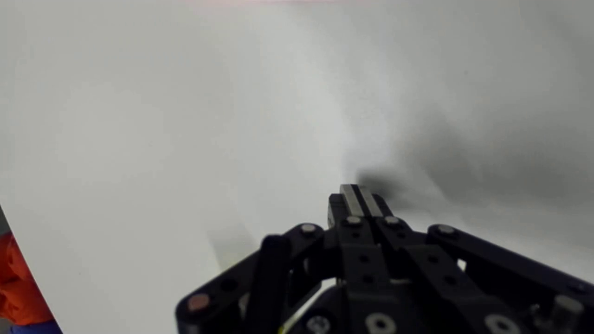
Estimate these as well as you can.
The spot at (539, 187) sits 0.13 meters from the camera.
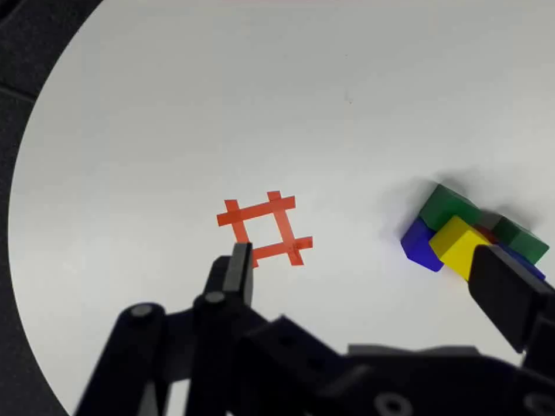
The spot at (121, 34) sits 0.51 meters from the camera.
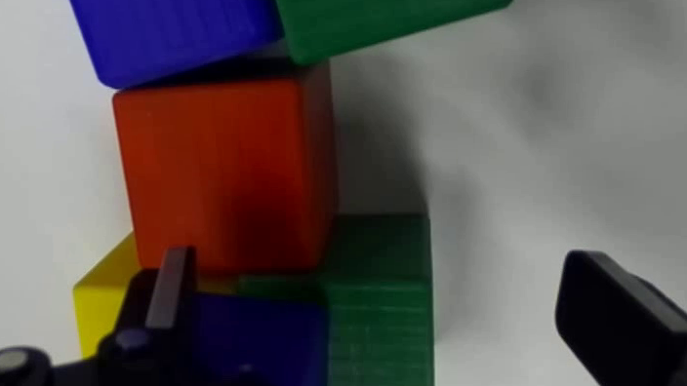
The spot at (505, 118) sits 0.21 meters from the camera.
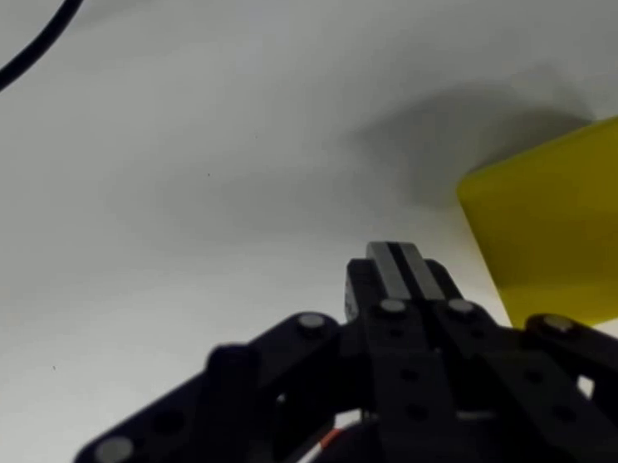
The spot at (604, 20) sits 0.19 meters from the camera.
